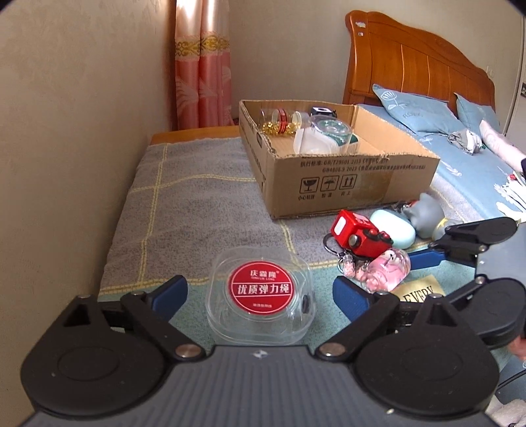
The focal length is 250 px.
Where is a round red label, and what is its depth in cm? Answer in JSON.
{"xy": [260, 286], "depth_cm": 15.8}
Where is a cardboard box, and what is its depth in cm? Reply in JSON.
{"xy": [390, 168], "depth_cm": 25.4}
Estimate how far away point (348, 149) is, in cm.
31.5
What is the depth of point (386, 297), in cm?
9.0
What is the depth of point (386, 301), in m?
0.086
